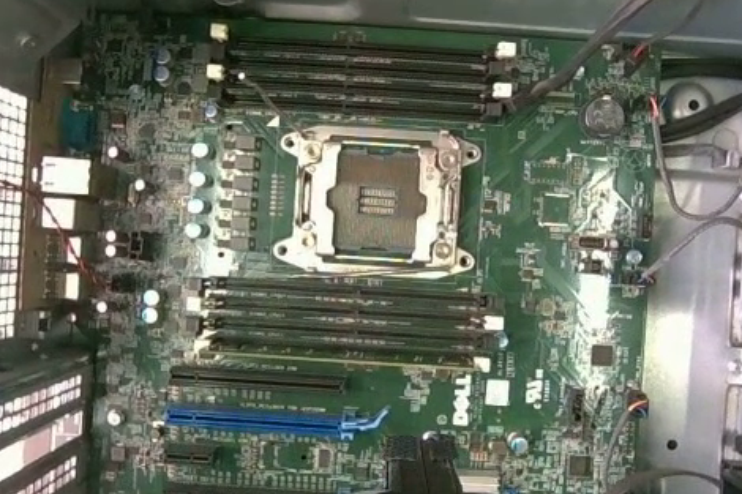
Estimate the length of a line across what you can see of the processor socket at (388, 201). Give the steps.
True span ≈ 8.4 cm
Endpoints: (296, 198), (460, 205)
Apparent span = √((460 - 296)² + (205 - 198)²) = 164 px
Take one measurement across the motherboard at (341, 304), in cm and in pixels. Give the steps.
True span ≈ 28.8 cm
Endpoints: (88, 295), (643, 316)
Apparent span = √((643 - 88)² + (316 - 295)²) = 555 px
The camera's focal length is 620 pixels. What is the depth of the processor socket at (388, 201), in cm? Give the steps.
Distance from the camera = focal length · true span / apparent span = 620 · 8.4 / 164 = 31.8 cm
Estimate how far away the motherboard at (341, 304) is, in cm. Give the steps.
Distance from the camera = focal length · true span / apparent span = 620 · 28.8 / 555 = 32.2 cm
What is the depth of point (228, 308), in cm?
31.9
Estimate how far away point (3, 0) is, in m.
0.231
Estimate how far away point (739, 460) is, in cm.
33.6
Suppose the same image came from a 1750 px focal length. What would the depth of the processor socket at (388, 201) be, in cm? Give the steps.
Distance from the camera = focal length · true span / apparent span = 1750 · 8.4 / 164 = 89.6 cm
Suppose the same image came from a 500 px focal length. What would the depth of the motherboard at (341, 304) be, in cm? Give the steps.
Distance from the camera = focal length · true span / apparent span = 500 · 28.8 / 555 = 25.9 cm
